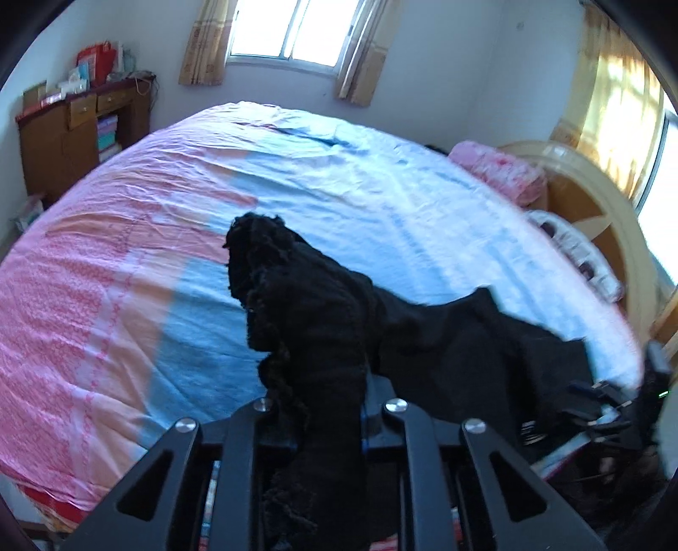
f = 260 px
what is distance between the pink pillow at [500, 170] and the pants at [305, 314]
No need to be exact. 150 cm.
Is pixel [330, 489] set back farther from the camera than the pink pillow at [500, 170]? No.
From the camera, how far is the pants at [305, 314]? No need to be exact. 9 cm.
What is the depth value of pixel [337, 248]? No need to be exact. 31 cm.
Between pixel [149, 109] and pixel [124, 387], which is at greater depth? Pixel [149, 109].
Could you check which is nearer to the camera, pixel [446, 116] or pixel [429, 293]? Pixel [429, 293].
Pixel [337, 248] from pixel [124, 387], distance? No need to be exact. 27 cm.
